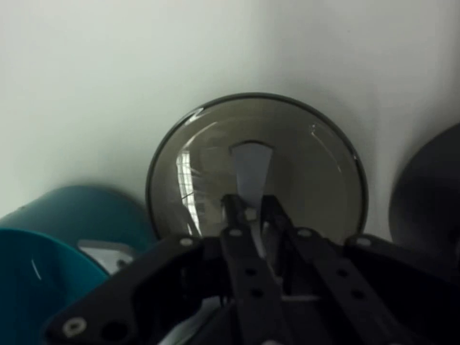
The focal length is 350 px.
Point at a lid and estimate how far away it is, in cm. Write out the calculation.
Position in the image: (253, 146)
Endpoints: (152, 163), (362, 170)
Span in the image = sqrt((362 - 152)^2 + (170 - 163)^2) = 210 px
Physical span ≈ 11.2 cm
Depth = focal length * physical span / span in the image = 350 * 11.2 / 210 = 18.7 cm
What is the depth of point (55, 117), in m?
0.232
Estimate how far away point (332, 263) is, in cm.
10.2
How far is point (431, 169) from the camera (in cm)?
16.9
